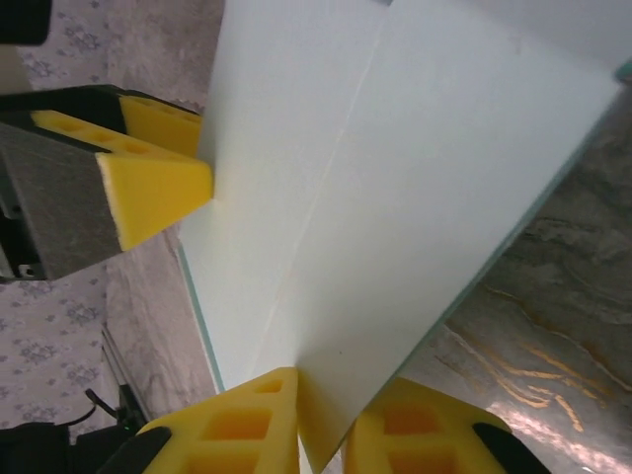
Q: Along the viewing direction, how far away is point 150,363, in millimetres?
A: I'd estimate 421 millimetres.
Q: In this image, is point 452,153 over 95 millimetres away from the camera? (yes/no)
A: no
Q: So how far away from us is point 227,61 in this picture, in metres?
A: About 0.139 metres.
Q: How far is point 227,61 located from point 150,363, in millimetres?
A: Somewhere around 379 millimetres.
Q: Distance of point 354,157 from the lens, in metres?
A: 0.080 metres.
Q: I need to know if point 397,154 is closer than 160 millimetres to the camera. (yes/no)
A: yes
